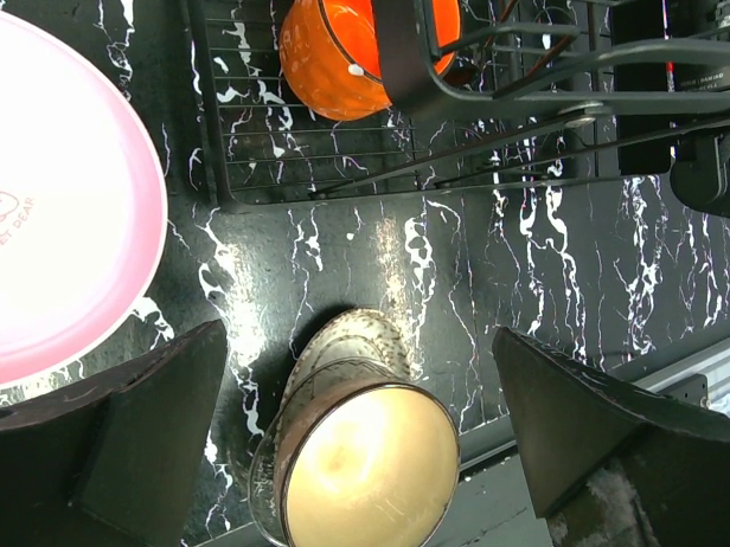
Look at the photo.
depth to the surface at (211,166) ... 31.2 cm
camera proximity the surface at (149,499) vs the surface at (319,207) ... the surface at (149,499)
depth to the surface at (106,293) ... 27.7 cm
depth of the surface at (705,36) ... 32.8 cm
